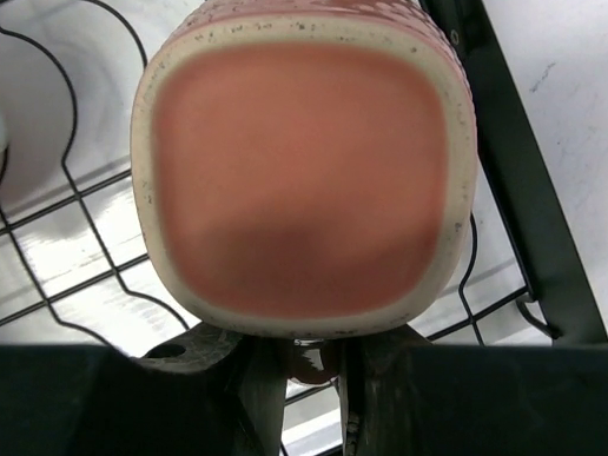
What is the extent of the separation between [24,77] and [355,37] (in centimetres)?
21.4

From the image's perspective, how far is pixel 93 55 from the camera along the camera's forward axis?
0.731 feet

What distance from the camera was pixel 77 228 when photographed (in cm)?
22.6

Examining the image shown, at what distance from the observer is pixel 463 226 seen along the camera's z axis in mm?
77

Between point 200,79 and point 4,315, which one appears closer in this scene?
point 200,79

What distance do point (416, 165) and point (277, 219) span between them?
0.02 metres

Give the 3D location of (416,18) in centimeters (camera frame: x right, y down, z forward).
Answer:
(2.0, -3.7, 7.9)

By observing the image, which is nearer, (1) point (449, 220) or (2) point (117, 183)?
(1) point (449, 220)

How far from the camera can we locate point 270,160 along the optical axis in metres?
0.07

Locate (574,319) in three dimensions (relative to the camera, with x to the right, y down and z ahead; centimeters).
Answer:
(11.4, 3.9, 18.8)

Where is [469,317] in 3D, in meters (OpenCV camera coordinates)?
(0.080, 0.043, 0.220)

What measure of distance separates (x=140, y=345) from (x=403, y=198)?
198 millimetres

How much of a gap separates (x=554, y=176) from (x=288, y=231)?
0.651 feet

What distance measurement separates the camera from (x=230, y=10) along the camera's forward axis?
72 mm

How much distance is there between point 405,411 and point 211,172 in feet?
0.17

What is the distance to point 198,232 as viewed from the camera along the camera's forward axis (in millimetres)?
79

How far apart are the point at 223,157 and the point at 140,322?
0.18m

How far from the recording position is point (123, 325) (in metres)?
0.23

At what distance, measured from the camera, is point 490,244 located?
0.21m

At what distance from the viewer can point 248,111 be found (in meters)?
0.07

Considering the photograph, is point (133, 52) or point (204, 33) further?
point (133, 52)
